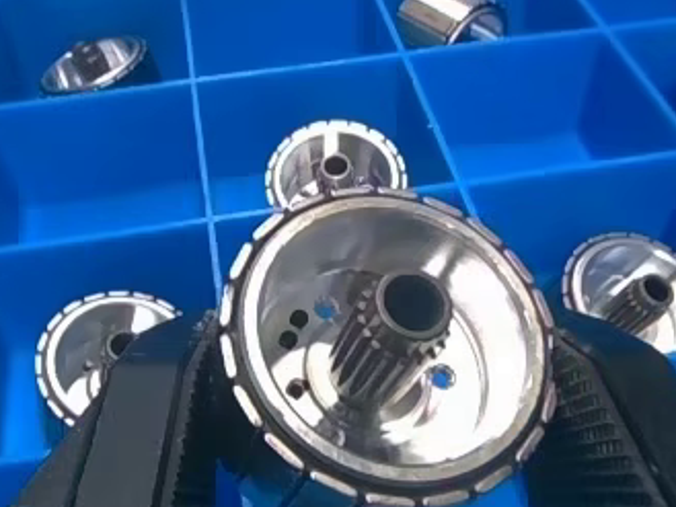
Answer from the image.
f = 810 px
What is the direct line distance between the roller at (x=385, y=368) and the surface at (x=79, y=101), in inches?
5.0 inches
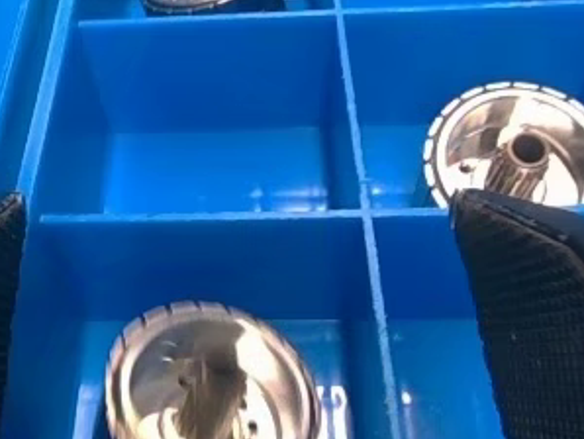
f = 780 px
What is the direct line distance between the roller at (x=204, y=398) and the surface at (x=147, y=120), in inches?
2.9 inches
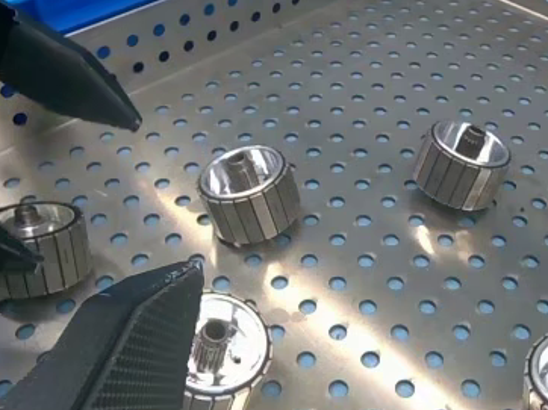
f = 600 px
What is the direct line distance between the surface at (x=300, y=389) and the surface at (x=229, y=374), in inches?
1.3 inches
